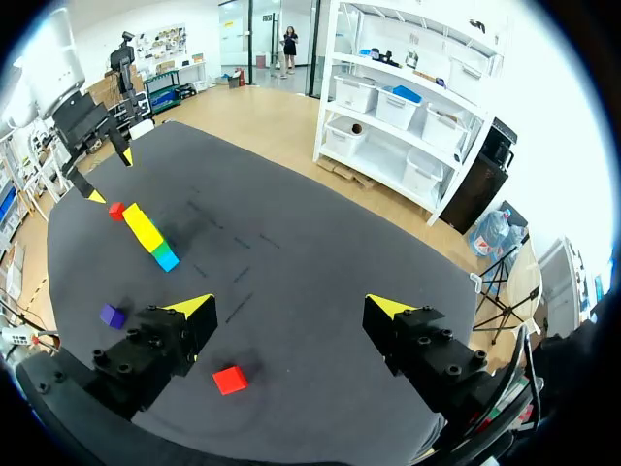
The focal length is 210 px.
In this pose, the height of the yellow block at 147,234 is 106 mm.
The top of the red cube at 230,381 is 30 mm above the table.
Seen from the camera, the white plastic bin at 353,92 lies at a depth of 1119 mm.
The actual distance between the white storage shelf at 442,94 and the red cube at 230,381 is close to 1412 mm.
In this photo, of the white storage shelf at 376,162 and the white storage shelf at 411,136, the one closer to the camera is the white storage shelf at 411,136.
